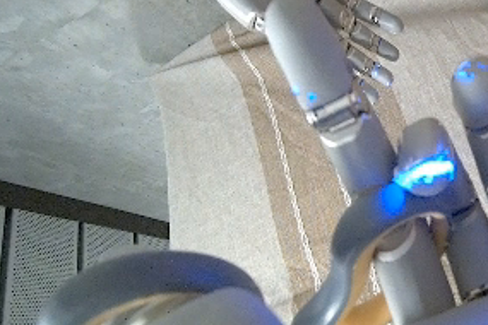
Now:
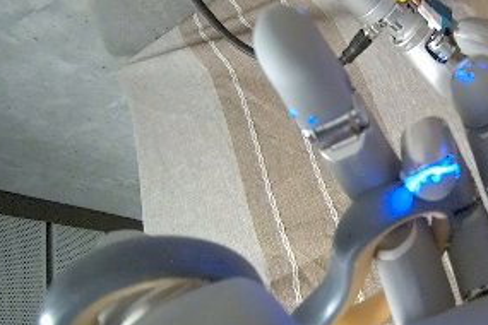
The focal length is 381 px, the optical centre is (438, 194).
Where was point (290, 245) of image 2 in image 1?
[313, 259]
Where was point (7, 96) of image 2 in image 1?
[47, 100]
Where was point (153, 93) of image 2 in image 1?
[184, 100]
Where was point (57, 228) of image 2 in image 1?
[88, 228]
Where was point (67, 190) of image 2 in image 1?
[99, 191]
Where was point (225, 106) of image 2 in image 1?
[253, 115]
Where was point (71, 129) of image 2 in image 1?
[105, 132]
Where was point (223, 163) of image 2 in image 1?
[249, 172]
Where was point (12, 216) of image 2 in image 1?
[48, 215]
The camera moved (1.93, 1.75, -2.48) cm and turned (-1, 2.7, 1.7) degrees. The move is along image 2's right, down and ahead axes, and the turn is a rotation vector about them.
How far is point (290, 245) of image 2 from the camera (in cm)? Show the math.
In image 1: (313, 259)
Lens distortion: small, but non-square pixels can throw off triangulation
Depth by eye ≈ 73.5 cm
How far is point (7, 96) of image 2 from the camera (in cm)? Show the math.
In image 1: (47, 100)
Lens distortion: small, but non-square pixels can throw off triangulation
Depth by eye ≈ 96.9 cm
